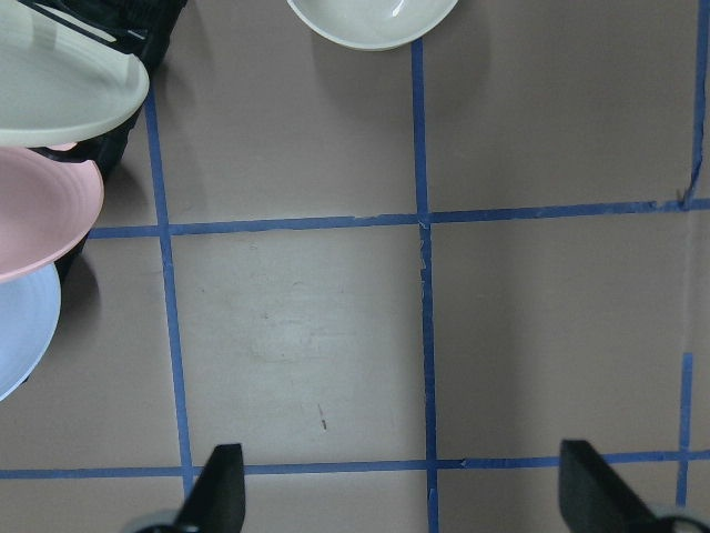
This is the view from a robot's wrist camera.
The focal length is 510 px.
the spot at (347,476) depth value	50.7 centimetres.
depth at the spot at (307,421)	50.0 centimetres.
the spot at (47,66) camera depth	41.3 centimetres.
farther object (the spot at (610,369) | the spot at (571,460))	The spot at (610,369).
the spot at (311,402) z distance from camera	49.7 centimetres.
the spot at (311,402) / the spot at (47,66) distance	36.7 centimetres.
